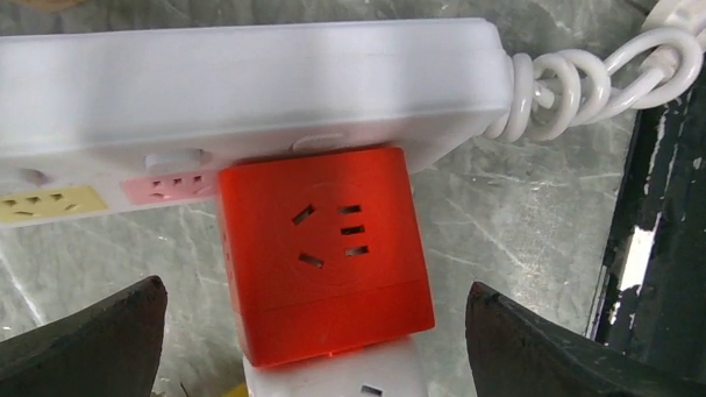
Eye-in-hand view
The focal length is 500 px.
1. To approach the white power strip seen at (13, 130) from its side facing toward the gripper, should you come in from the left or right, in the camera's view?
right
2. Looking at this photo, which side of the white power strip holds the red square plastic plug, left or right?
right
